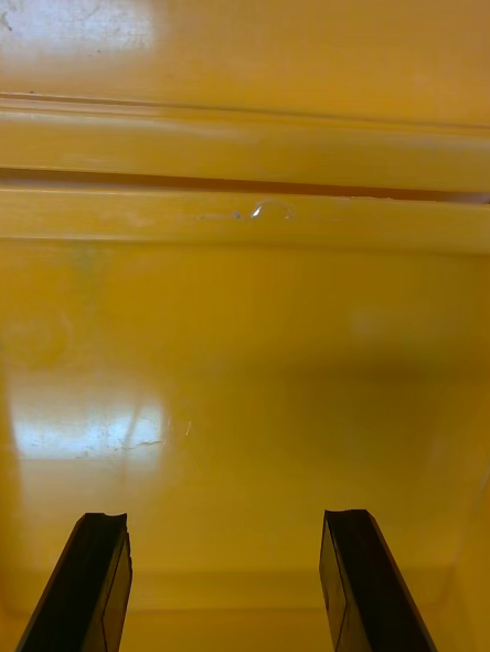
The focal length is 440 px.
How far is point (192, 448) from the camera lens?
237 mm

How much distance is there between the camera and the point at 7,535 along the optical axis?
0.26 meters

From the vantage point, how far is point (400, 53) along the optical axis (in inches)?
6.51

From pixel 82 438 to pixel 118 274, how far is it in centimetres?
9.6

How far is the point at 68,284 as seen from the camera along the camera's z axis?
195 millimetres

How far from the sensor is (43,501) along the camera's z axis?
0.25 m

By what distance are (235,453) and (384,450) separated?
8.4 cm

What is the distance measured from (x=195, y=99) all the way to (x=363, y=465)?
0.21 metres

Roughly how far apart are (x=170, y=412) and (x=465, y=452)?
17.0cm

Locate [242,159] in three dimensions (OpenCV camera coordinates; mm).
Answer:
(-1, -45, 117)

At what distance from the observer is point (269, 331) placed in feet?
0.69

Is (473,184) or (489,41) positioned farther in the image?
(489,41)

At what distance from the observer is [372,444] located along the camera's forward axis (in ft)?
0.80

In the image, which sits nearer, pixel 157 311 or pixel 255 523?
pixel 157 311

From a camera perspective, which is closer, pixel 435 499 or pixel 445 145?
pixel 445 145

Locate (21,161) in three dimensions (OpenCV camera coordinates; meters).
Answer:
(-0.060, -0.044, 0.113)

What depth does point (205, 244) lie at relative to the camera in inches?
4.98

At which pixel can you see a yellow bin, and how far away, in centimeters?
(242, 398), 22.6 centimeters
